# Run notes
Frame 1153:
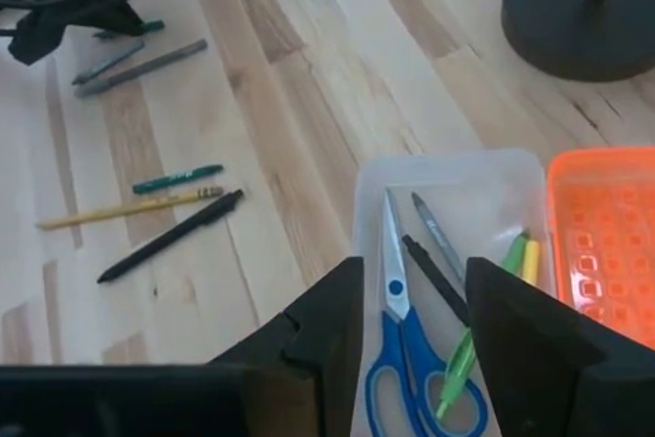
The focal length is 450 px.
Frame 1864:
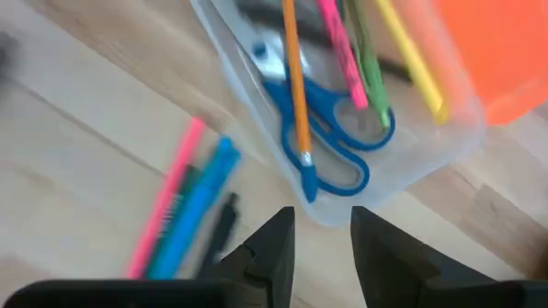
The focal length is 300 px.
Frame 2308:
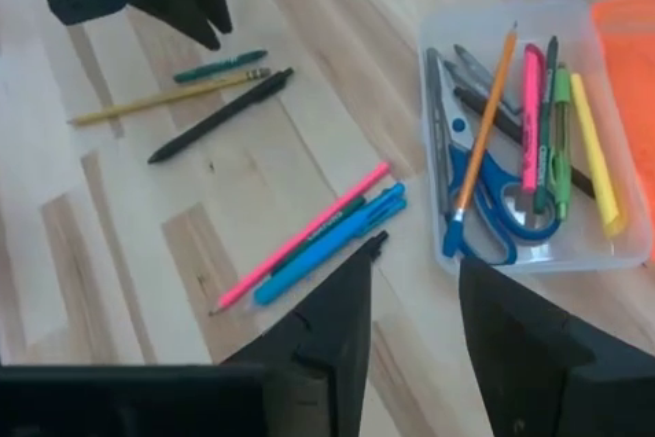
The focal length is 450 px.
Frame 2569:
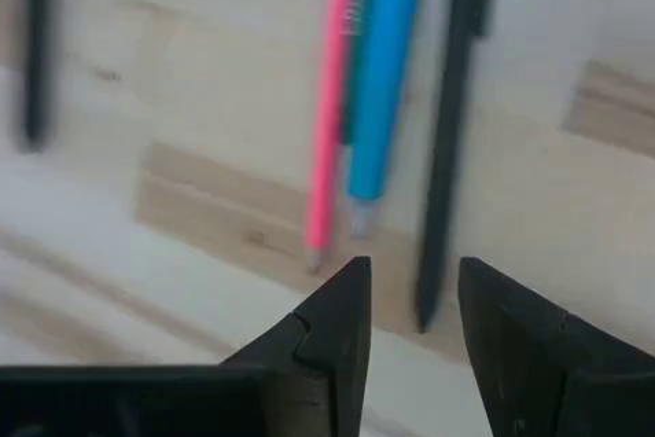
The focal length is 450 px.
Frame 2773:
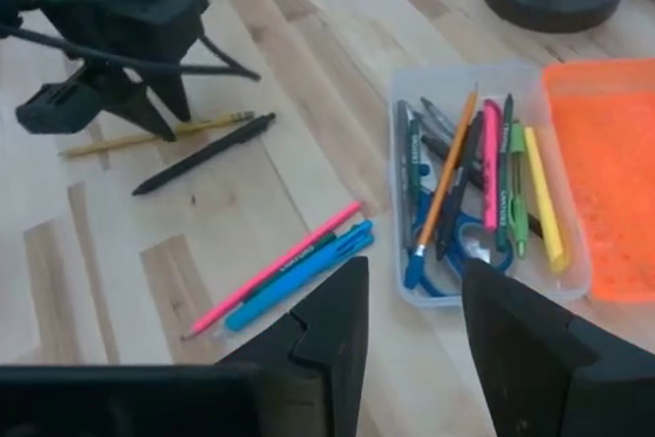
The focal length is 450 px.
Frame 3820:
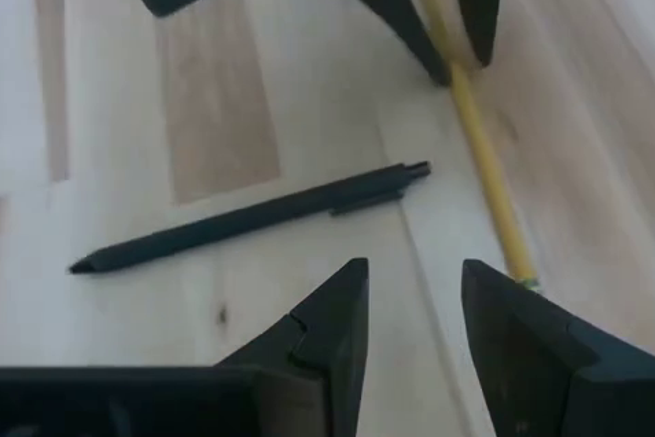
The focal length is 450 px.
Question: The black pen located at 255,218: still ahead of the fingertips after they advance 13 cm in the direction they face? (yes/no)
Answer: No

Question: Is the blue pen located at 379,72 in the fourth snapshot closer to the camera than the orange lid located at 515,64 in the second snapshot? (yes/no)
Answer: Yes

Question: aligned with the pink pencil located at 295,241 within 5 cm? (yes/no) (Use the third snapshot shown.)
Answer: No

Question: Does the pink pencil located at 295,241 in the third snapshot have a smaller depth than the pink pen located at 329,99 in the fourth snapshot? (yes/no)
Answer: No

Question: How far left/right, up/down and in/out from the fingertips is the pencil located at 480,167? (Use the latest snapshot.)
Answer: Right: 3.3 cm, up: 0.3 cm and forward: 8.0 cm

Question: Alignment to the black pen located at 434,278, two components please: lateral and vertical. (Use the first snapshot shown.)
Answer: Right: 3.2 cm and down: 10.9 cm

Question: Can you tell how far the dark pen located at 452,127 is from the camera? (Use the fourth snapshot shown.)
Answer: About 14.7 cm

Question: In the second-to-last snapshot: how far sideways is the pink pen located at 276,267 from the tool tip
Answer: Left: 8.7 cm

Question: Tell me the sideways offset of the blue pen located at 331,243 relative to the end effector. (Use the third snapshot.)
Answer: Left: 4.1 cm

